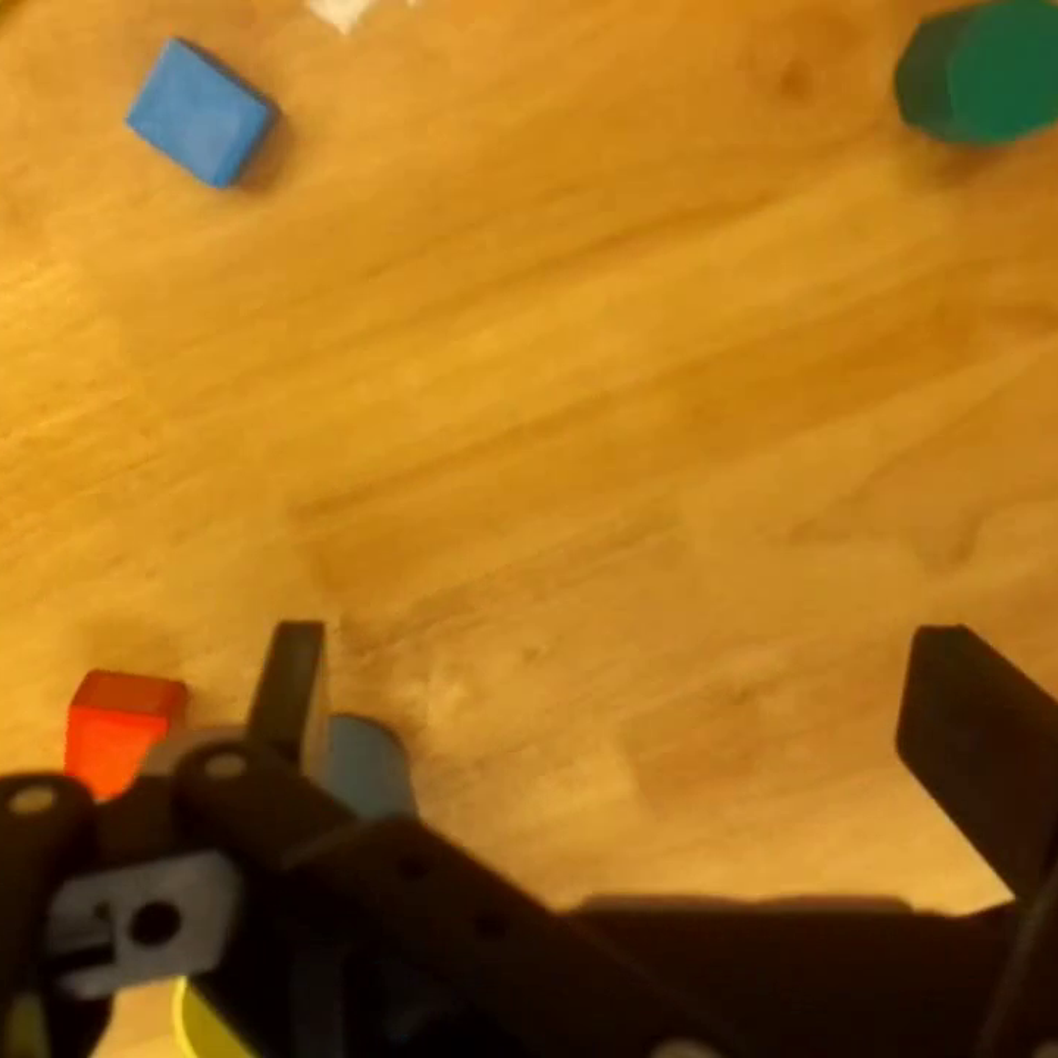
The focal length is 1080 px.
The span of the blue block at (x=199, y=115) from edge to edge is 36 mm.
